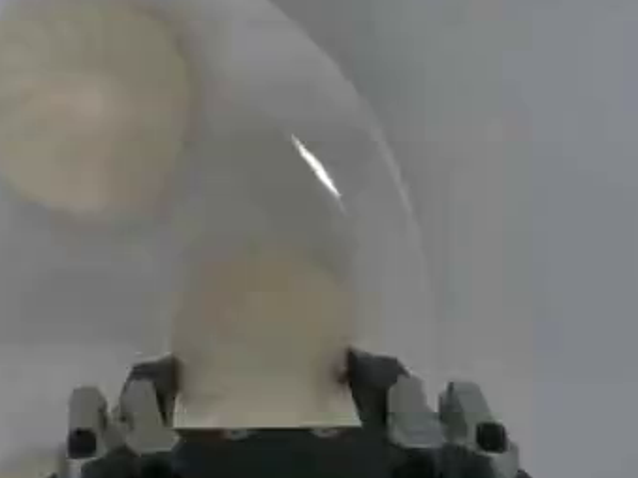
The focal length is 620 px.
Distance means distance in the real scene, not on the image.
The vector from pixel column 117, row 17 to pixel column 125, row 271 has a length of 9.2 cm.
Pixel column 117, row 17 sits 21.1 cm from the camera.
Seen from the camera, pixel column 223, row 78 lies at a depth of 23.0 cm.
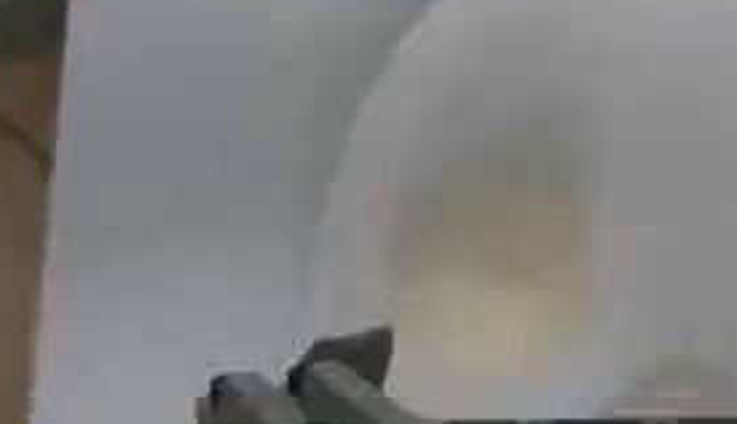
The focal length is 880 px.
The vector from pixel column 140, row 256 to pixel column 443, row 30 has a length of 14.6 cm.
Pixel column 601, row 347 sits 36.5 cm from the camera.
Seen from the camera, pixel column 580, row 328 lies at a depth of 36.5 cm.
